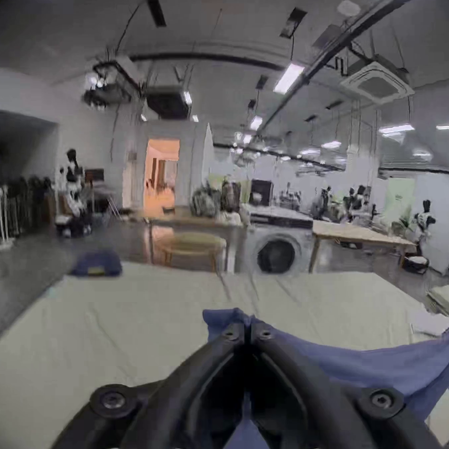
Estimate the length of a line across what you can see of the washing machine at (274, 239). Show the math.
Physical size ~ 60.9 cm
Edges: (244, 238), (313, 241)
Size in pixels = sqrt((313 - 244)**2 + (241 - 238)**2) = 69 px
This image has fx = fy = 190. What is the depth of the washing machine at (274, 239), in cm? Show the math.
Depth = focal length * physical size / size in pixels = 190 * 60.9 / 69 = 167.7 cm
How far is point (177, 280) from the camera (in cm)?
91.1
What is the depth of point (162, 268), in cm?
100.5
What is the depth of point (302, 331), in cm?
65.4
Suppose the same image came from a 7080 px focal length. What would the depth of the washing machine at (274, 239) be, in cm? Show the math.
Depth = focal length * physical size / size in pixels = 7080 * 60.9 / 69 = 6248.9 cm
